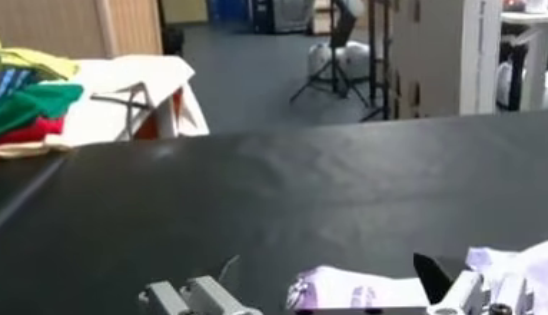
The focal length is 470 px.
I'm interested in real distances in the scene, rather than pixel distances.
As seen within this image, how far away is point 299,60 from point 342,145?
4.178 meters

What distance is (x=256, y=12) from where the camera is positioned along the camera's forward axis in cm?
661.5

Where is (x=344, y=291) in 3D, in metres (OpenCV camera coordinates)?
(0.040, 0.075, 0.261)

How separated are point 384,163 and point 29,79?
1.770 feet

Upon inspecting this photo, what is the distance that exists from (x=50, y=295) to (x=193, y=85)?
3.793 meters

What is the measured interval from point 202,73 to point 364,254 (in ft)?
13.773

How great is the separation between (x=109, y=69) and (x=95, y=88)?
0.154 meters

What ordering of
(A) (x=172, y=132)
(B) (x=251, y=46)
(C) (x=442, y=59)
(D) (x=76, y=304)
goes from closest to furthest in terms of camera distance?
(D) (x=76, y=304) → (A) (x=172, y=132) → (C) (x=442, y=59) → (B) (x=251, y=46)

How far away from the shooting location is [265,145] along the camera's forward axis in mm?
568

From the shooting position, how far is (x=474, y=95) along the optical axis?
4.292 ft

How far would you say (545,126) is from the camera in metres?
0.544

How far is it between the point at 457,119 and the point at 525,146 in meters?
0.108

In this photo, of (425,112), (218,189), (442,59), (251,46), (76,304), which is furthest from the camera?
(251,46)

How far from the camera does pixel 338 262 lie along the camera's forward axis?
13.73 inches

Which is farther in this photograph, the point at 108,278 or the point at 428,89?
the point at 428,89

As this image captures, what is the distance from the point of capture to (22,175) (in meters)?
0.555

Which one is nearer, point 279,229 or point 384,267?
point 384,267

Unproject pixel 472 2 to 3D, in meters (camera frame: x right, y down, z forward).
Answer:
(0.532, -0.415, 1.210)

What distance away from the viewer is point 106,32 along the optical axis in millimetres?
2012

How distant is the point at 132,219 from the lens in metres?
0.438

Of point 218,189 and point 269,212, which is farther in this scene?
point 218,189

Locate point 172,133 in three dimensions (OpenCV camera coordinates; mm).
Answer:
(-248, -58, 1181)

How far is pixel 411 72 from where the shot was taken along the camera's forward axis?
1.715 meters
